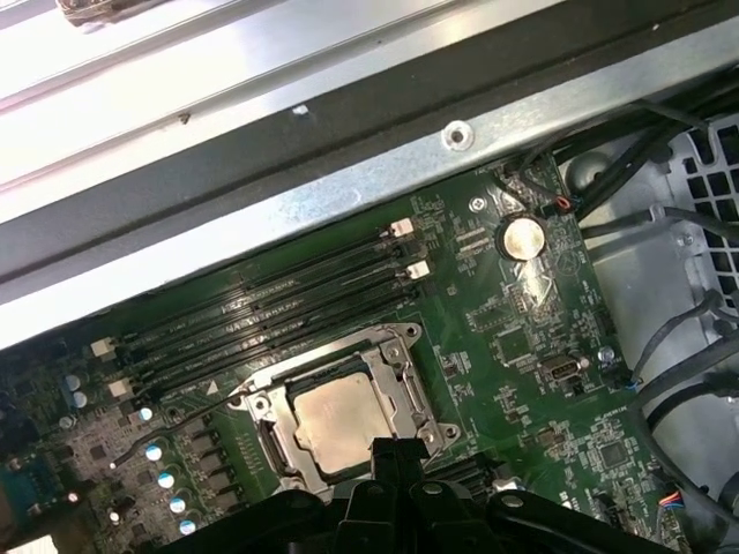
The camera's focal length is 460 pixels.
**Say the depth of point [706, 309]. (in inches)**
Roughly 9.7 inches from the viewpoint.

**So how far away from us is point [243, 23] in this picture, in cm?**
23.9 centimetres, roughly.

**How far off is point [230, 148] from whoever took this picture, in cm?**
Estimated at 7.2 centimetres.

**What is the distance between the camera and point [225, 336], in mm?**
226 millimetres, roughly.

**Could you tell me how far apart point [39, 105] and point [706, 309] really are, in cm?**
The distance is about 37.2 centimetres.

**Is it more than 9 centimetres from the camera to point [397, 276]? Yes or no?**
yes

